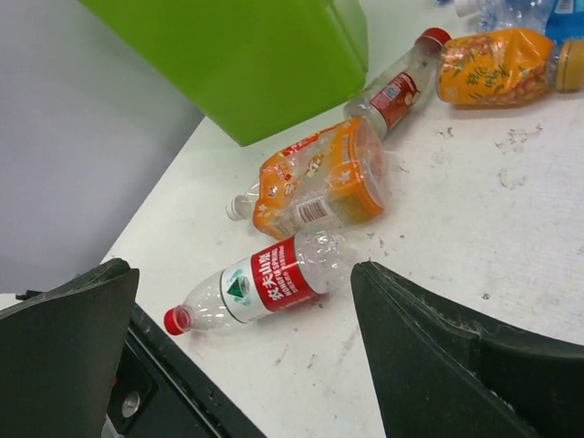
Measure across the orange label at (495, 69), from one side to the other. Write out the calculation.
True size ≈ 6.6 cm
Opposite edges: (495, 104), (496, 31)
Size in the image = sqrt((496 - 495)^2 + (104 - 31)^2) = 73 px
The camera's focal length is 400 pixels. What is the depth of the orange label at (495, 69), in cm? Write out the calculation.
Distance = focal length * true size / size in the image = 400 * 6.6 / 73 = 36.2 cm
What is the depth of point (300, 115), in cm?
57.7
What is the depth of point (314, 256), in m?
0.365
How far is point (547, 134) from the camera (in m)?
0.344
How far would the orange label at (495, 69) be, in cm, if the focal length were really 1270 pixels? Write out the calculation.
Distance = focal length * true size / size in the image = 1270 * 6.6 / 73 = 114.8 cm
